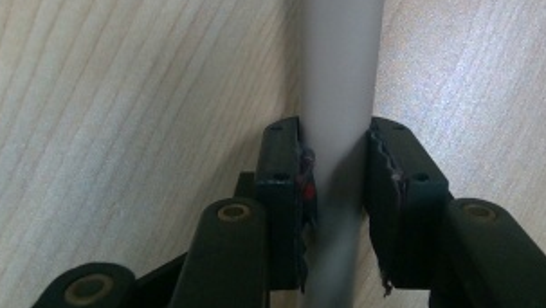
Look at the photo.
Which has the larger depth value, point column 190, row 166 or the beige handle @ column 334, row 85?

point column 190, row 166

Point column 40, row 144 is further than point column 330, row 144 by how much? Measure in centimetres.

3 cm

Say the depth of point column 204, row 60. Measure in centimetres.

11 cm

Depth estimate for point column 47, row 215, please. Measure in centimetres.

11 cm

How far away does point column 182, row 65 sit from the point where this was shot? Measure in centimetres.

11 cm

